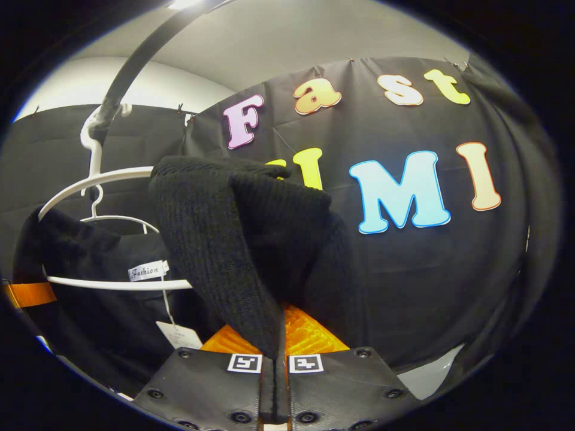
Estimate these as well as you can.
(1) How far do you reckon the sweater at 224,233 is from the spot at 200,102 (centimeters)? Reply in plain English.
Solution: 276.9 centimeters
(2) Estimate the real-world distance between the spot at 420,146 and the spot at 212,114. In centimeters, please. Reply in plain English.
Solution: I'd say 117.9 centimeters.
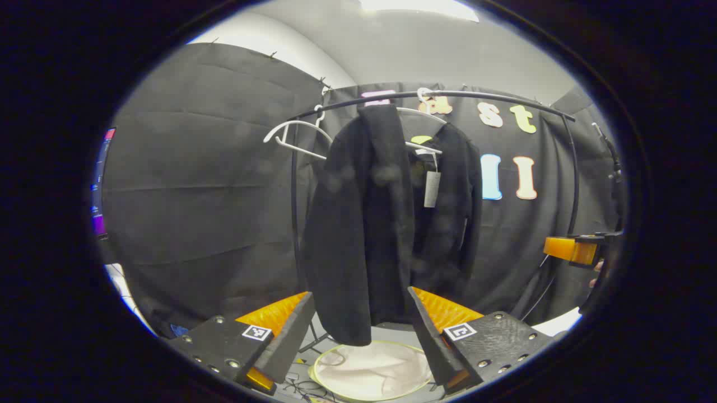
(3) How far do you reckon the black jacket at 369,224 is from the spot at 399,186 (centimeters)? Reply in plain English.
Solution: 9.7 centimeters
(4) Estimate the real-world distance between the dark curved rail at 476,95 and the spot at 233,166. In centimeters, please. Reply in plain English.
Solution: I'd say 106.4 centimeters.
